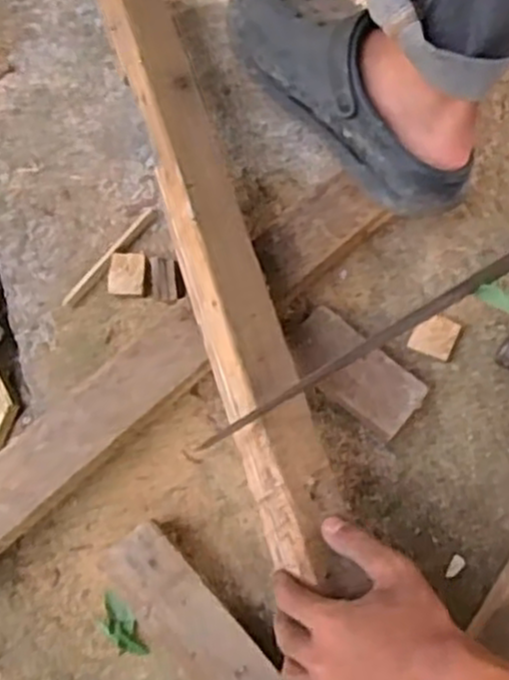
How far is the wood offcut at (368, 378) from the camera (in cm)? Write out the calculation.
Opposite edges: (297, 329), (411, 419)
Real span: about 12.2 cm
Span in the image = sqrt((411 - 297)^2 + (419 - 329)^2) = 145 px
Focal length: about 760 px
Depth = focal length * real span / span in the image = 760 * 12.2 / 145 = 63.9 cm
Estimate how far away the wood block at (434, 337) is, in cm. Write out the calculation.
Opposite edges: (411, 332), (454, 349)
Real span: about 4.0 cm
Span in the image = sqrt((454 - 411)^2 + (349 - 332)^2) = 46 px
Depth = focal length * real span / span in the image = 760 * 4.0 / 46 = 66.1 cm
